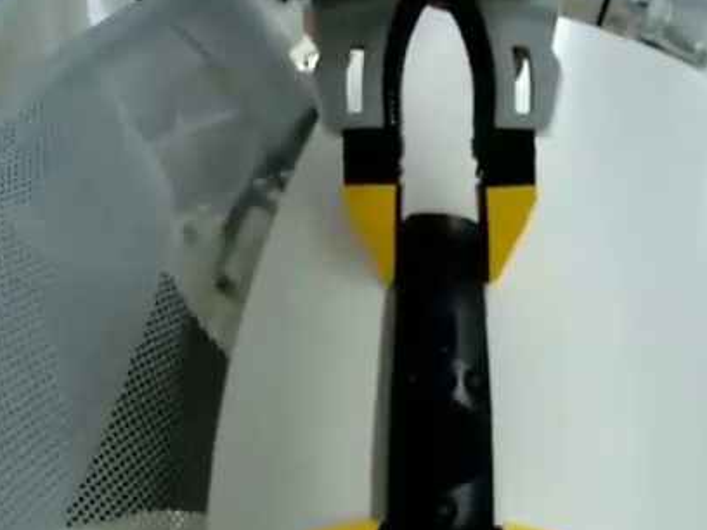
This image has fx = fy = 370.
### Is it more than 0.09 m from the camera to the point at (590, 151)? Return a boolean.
True

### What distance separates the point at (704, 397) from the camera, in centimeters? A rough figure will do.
Roughly 11 cm from the viewpoint.

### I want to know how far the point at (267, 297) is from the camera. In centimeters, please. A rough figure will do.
Its depth is about 18 cm.

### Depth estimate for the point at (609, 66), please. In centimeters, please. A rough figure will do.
Close to 35 cm.

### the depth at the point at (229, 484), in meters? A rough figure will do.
About 0.13 m from the camera.

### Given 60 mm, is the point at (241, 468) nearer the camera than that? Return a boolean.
False

